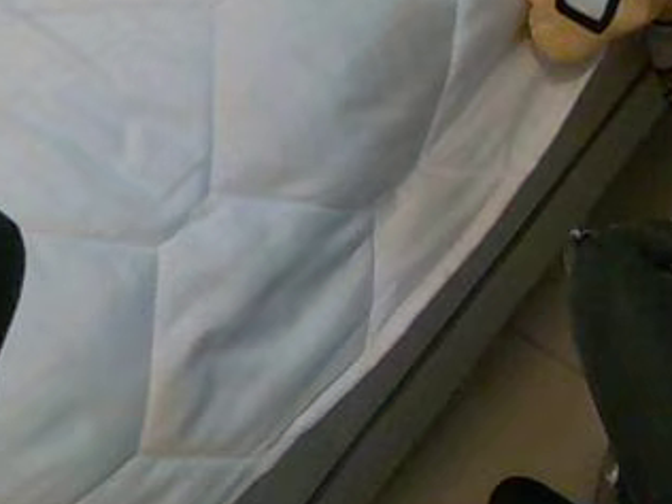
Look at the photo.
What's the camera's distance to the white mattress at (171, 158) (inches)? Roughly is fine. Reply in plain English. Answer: The white mattress at (171, 158) has a depth from the camera of 14 in.
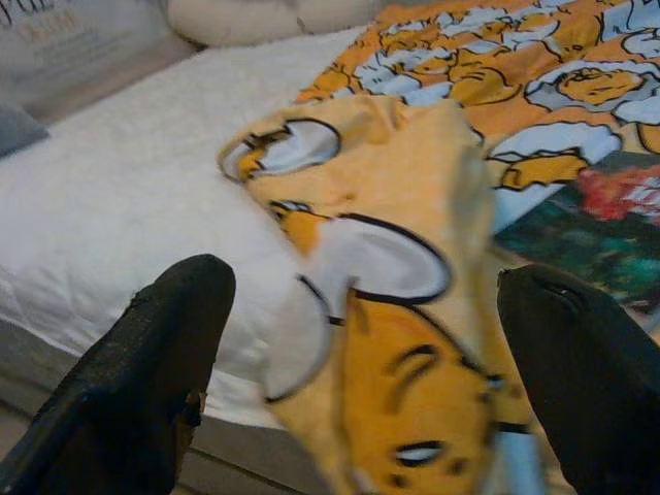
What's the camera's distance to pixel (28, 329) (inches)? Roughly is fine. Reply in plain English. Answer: Pixel (28, 329) has a depth from the camera of 24 in.
